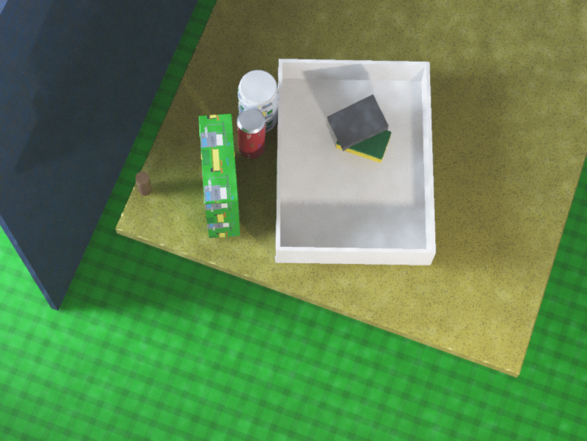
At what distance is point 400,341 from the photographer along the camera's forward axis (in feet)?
10.558

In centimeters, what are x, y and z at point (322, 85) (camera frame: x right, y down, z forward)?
(5.9, -27.5, 244.4)

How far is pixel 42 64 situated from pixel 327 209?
0.657m

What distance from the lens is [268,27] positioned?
2.489 metres

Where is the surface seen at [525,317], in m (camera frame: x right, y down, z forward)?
(0.444, 0.185, 2.293)

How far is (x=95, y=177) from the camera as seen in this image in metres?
3.129

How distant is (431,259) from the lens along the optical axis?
2.288 meters

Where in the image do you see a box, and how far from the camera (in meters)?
(219, 176), 2.165 meters

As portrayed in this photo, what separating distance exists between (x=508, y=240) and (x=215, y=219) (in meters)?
0.579

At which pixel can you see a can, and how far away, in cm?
[251, 133], 226.6 cm

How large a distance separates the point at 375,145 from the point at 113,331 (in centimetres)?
114.3

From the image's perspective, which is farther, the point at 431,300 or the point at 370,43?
the point at 370,43

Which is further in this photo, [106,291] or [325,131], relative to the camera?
[106,291]

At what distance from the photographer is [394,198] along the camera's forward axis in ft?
7.760

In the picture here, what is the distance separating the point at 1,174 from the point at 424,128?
86.0cm

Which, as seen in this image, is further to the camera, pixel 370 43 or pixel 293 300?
pixel 293 300

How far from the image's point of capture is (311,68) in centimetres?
240.5

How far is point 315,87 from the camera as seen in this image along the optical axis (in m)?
2.442

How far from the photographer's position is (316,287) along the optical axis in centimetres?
230.3
